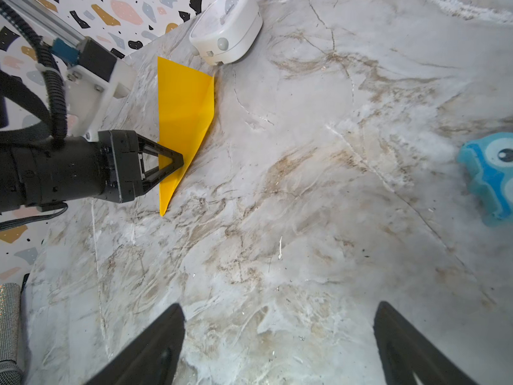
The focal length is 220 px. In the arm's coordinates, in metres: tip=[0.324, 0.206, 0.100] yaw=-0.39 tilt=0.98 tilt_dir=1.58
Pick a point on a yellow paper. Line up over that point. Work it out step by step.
Yellow paper: at (184, 86)
Where the gripper would land: (333, 303)
Error right in the image ≈ -0.163 m
Error up in the image ≈ 0.247 m
Image right, in the arm's axes = (cos(yaw), sin(yaw)) = (cos(-0.39), sin(-0.39)) = (0.925, -0.380)
Image up, in the arm's axes = (-sin(yaw), cos(yaw)) = (0.380, 0.925)
Move = error right * image right + error up * image up = -0.163 * (0.925, -0.380) + 0.247 * (0.380, 0.925) = (-0.057, 0.290) m
Target = tip + move = (0.324, 0.206) + (-0.057, 0.290) = (0.267, 0.496) m
Length of the move = sqrt((-0.057)^2 + 0.290^2) = 0.296 m
Lined up before moving (within 0.02 m)? 0.296 >= 0.02, so no
